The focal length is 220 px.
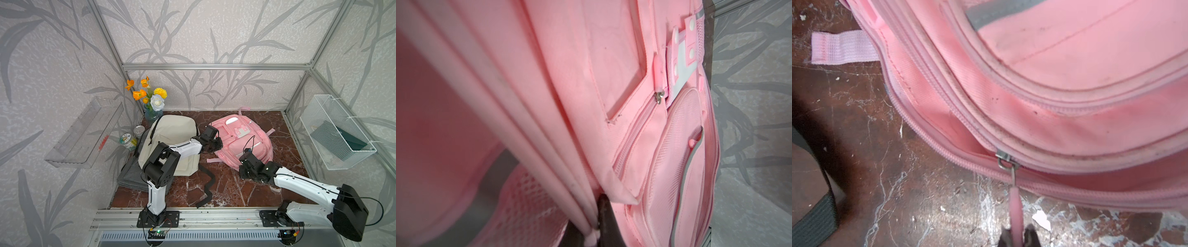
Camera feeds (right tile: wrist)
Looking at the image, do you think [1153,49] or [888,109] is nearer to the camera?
[1153,49]

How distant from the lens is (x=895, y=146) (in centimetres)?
19.6

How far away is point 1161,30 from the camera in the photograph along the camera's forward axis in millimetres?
83

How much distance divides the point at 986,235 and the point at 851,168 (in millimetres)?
128

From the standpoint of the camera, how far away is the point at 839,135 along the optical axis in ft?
0.69

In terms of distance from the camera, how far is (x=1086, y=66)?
0.09m

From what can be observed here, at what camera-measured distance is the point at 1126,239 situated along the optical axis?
0.476 feet

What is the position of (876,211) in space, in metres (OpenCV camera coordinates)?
(-0.093, 0.069, 0.202)

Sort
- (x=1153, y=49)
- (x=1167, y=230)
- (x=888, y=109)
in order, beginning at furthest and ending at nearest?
(x=888, y=109)
(x=1167, y=230)
(x=1153, y=49)

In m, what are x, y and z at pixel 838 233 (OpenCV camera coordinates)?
(-0.128, 0.088, 0.213)

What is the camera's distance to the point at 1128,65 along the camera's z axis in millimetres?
87

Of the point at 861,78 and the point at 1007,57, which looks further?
the point at 861,78

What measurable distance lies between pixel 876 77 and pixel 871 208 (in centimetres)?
10.3

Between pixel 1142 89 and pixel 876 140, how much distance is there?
0.20 metres

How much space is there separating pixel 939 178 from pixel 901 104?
0.07 metres

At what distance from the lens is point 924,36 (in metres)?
0.11

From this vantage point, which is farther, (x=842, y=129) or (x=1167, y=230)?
(x=842, y=129)

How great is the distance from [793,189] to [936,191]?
0.463 feet

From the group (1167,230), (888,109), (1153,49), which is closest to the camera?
(1153,49)

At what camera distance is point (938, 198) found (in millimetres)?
185

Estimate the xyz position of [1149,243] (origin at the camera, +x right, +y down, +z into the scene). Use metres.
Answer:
(0.110, 0.076, 0.141)

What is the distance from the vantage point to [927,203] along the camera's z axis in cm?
18.8

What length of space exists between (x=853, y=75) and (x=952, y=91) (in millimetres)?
141
